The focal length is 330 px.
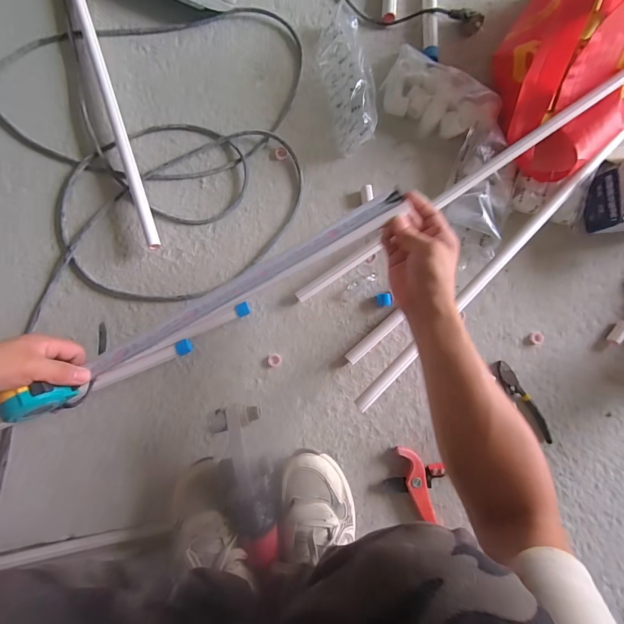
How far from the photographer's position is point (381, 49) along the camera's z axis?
613 millimetres

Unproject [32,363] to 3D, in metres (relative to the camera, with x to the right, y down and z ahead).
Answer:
(-0.291, 0.053, 0.342)

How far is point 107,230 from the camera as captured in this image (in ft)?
1.853

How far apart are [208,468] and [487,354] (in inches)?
19.56

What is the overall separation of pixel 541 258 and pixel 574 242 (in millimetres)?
67

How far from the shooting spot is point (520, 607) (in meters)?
0.148

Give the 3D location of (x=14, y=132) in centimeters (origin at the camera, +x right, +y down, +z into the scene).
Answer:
(-51.3, -31.0, 56.8)

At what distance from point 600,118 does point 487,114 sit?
0.541ft

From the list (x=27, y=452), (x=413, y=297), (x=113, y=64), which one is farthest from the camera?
(x=113, y=64)

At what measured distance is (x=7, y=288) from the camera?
1.813 ft

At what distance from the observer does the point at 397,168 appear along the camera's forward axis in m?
0.596

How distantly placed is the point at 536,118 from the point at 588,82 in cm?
11.0

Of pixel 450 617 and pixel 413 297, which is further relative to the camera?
pixel 413 297

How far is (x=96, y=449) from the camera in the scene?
0.539 meters

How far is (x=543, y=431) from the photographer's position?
56.6 centimetres

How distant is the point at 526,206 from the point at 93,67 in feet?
2.558

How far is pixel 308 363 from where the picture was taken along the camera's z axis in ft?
1.858

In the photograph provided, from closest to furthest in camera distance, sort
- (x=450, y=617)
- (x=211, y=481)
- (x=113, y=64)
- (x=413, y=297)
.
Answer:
(x=450, y=617), (x=413, y=297), (x=211, y=481), (x=113, y=64)

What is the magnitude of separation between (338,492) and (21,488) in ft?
1.654

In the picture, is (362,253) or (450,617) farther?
(362,253)

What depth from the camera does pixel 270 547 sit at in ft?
1.550

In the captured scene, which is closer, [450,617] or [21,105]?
[450,617]

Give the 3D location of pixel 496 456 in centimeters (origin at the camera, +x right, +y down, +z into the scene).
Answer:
(18.3, 14.3, 32.5)
